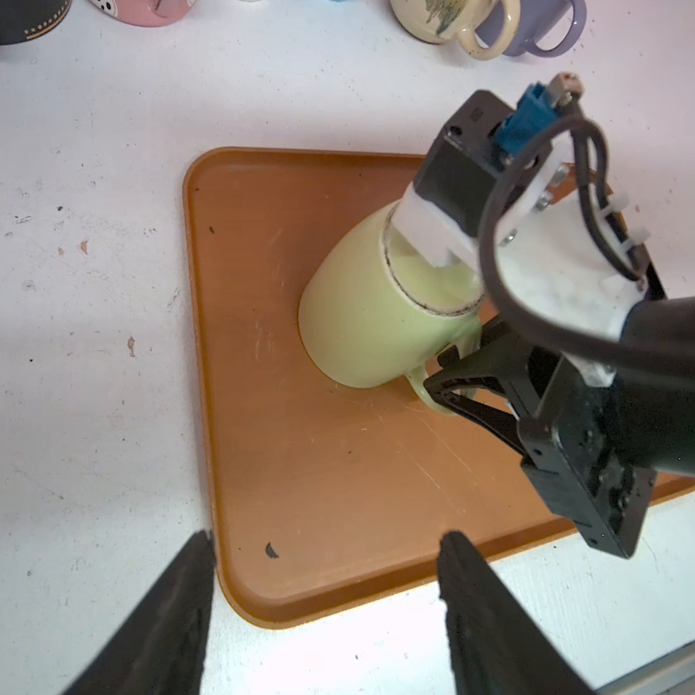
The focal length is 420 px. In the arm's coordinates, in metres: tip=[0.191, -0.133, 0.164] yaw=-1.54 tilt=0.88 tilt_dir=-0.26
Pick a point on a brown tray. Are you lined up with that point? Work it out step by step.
Brown tray: pixel (308, 472)
Going straight down, the gripper lands at: (235, 517)
Offset right in the image ≈ 0.041 m
Offset up in the image ≈ 0.023 m
Image right, in the arm's axes = (cos(yaw), sin(yaw)) = (cos(-1.54), sin(-1.54)) = (0.031, -1.000)
Image up, in the arm's axes = (-sin(yaw), cos(yaw)) = (1.000, 0.031)
Move = offset right × image right + offset up × image up = 0.041 × (0.031, -1.000) + 0.023 × (1.000, 0.031) = (0.024, -0.040) m
Goal = tip + move = (0.191, -0.133) + (0.024, -0.040) = (0.215, -0.173) m
Distance to move = √(0.024² + (-0.040)²) = 0.047 m
Lined up (within 0.02 m)? 0.047 ≥ 0.02, so no
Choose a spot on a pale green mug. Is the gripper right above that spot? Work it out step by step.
Pale green mug: pixel (373, 321)
Going straight down, the gripper lands at: (235, 517)
Offset right in the image ≈ 0.051 m
Offset up in the image ≈ 0.085 m
Image right, in the arm's axes = (cos(yaw), sin(yaw)) = (cos(-1.54), sin(-1.54)) = (0.031, -1.000)
Image up, in the arm's axes = (-sin(yaw), cos(yaw)) = (1.000, 0.031)
Move = offset right × image right + offset up × image up = 0.051 × (0.031, -1.000) + 0.085 × (1.000, 0.031) = (0.087, -0.048) m
Goal = tip + move = (0.191, -0.133) + (0.087, -0.048) = (0.278, -0.181) m
Distance to move = √(0.087² + (-0.048)²) = 0.099 m
Lined up (within 0.02 m)? 0.099 ≥ 0.02, so no
